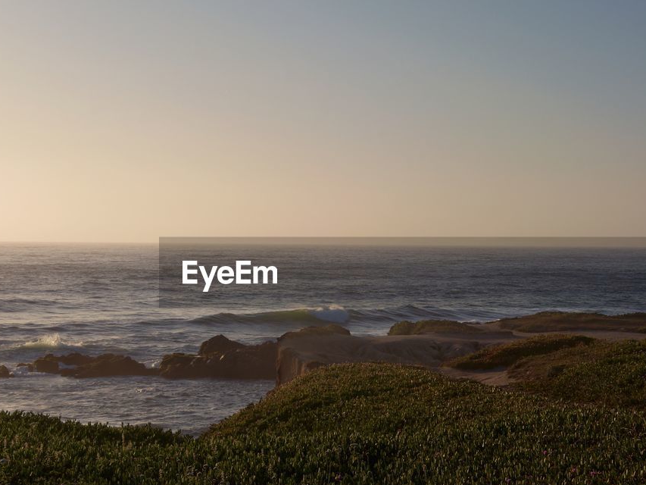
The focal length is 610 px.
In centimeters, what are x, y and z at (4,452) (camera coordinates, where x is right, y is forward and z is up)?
(-539, 996, -356)

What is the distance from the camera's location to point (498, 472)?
9.05m

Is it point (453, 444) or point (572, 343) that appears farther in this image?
point (572, 343)

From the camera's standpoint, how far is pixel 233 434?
16.2 m

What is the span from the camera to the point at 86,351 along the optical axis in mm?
47169

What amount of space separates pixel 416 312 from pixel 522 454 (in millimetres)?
64534

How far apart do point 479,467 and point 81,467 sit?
20.8 ft

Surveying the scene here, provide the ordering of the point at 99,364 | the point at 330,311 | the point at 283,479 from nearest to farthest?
the point at 283,479
the point at 99,364
the point at 330,311

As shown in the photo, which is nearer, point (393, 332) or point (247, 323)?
point (393, 332)

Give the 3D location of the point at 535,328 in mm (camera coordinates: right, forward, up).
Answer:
(18499, 53443, -7580)

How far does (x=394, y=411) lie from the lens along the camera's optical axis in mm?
15191

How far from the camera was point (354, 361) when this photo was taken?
3515 cm

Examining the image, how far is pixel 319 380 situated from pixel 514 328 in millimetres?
36452

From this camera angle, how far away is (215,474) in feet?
30.1

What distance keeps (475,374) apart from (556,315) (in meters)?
34.0

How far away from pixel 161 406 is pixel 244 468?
22971 mm

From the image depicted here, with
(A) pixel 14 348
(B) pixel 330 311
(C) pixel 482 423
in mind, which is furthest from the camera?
(B) pixel 330 311

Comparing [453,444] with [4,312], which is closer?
[453,444]

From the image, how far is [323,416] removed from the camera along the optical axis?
16247mm

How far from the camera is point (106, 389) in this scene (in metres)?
34.6

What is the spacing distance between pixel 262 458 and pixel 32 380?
32308mm

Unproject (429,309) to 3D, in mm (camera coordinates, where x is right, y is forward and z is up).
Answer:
(13199, 76055, -8458)

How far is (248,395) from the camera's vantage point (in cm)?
3310
